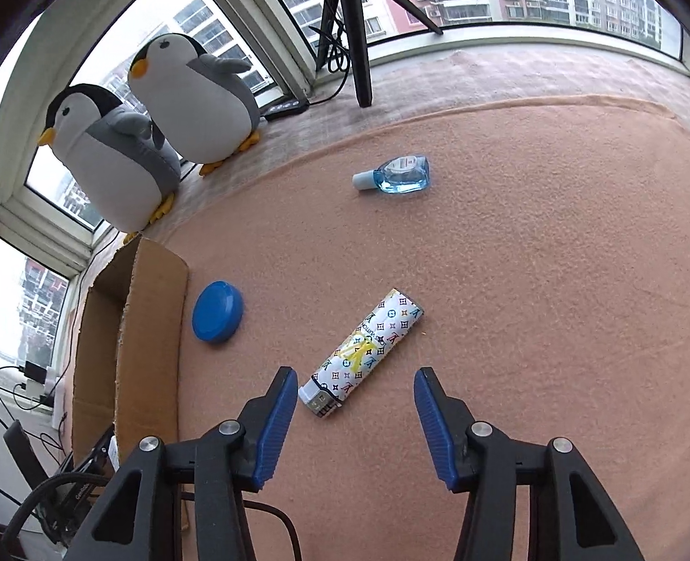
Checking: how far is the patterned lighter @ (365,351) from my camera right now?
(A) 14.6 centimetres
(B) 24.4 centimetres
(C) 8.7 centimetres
(A) 14.6 centimetres
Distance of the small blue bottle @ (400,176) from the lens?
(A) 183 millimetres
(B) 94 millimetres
(A) 183 millimetres
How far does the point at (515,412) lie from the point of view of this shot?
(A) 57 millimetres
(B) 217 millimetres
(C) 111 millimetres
(C) 111 millimetres
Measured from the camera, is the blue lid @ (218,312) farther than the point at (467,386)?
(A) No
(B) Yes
(B) Yes
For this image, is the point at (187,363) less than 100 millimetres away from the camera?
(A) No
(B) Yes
(A) No
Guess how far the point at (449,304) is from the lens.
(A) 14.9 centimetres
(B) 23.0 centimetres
(A) 14.9 centimetres
